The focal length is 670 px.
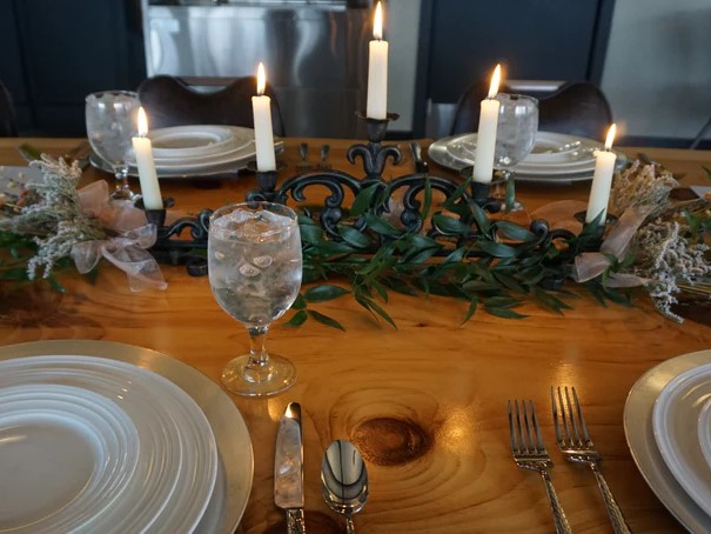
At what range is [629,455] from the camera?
56 centimetres

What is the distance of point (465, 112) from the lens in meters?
1.58

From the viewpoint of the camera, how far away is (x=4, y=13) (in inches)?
134

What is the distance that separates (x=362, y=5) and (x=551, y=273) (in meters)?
2.59

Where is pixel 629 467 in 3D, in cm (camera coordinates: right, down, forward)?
(22, 16, 55)

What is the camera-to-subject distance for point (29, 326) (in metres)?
0.71

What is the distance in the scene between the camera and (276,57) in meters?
3.11

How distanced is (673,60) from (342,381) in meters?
3.33

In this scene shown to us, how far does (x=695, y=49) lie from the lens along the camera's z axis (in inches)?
132

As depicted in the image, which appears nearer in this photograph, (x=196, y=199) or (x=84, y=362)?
(x=84, y=362)

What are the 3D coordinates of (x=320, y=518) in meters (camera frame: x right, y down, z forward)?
(-0.03, 0.18, 0.49)

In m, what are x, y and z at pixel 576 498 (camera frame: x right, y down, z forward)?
(0.17, 0.18, 0.52)

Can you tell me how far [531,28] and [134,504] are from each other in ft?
10.7

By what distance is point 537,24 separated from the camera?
3.25 meters

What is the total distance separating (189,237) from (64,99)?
3.14 metres

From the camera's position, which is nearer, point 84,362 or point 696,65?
point 84,362

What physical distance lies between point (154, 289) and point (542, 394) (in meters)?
0.46

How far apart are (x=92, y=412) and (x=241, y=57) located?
283cm

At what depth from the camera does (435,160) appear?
4.07ft

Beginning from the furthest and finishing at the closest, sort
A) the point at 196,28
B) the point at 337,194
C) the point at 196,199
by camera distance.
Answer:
the point at 196,28 > the point at 196,199 > the point at 337,194

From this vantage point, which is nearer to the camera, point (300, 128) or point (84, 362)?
point (84, 362)

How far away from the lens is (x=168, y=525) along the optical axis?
1.40 feet

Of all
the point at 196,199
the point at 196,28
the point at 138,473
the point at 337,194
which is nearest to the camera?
the point at 138,473
